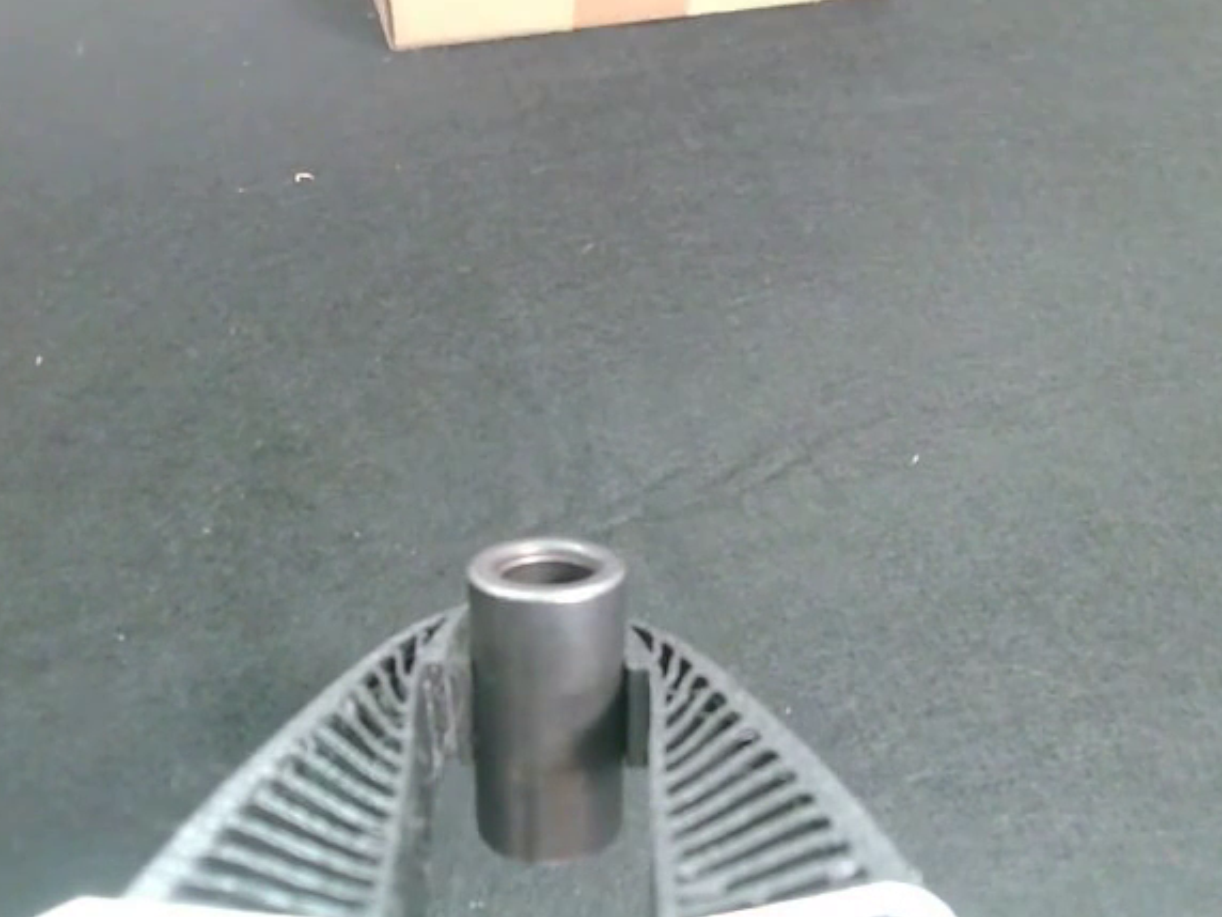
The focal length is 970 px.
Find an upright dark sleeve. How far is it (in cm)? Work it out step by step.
Position in the image: (545, 704)
Edge pixels: (544, 539), (556, 858)
Span in the image = √((556 − 544)² + (858 − 539)²) = 319 px
Real span ≈ 4.0 cm
Depth = focal length × real span ÷ span in the image = 970 × 4.0 ÷ 319 = 12.2 cm
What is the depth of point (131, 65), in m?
0.309
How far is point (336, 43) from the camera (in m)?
0.318
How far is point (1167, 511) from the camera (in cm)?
22.8
